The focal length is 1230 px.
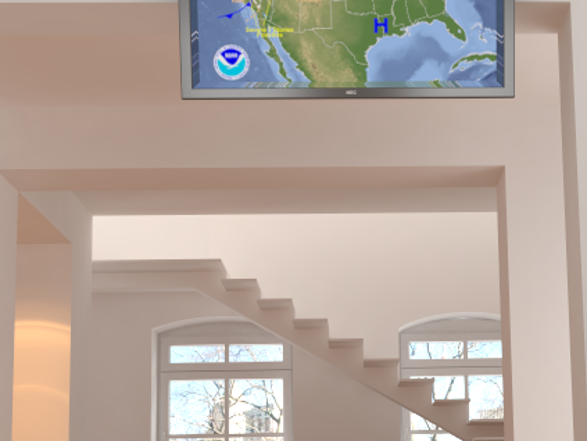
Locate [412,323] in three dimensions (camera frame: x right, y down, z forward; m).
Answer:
(1.13, 0.98, 11.62)

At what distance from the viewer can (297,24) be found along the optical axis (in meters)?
5.22

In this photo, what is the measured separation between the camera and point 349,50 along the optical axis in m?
5.21

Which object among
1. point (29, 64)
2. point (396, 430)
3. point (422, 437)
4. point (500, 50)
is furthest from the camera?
point (422, 437)

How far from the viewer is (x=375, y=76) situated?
5213mm

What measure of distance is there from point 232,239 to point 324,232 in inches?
34.0

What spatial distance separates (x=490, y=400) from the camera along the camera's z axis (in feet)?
43.7

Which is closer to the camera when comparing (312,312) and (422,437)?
(312,312)

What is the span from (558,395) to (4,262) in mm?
3565

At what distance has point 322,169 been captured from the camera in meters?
7.83

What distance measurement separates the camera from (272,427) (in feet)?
43.9

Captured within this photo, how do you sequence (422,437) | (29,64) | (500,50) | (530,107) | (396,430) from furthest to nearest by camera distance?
(422,437) → (396,430) → (530,107) → (29,64) → (500,50)

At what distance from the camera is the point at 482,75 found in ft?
17.0

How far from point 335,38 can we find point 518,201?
2792 millimetres

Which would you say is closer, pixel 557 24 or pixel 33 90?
pixel 557 24

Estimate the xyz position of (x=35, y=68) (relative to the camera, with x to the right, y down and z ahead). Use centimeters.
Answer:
(-146, -85, 732)

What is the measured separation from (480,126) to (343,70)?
2.74 meters

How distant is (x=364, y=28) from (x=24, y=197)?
3957 millimetres

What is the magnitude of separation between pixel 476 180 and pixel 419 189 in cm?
171

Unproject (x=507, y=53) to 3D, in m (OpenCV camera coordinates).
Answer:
(0.89, -0.70, 5.17)

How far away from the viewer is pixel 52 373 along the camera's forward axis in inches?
378

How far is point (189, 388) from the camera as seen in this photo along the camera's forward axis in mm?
13538

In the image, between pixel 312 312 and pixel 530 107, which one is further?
pixel 312 312
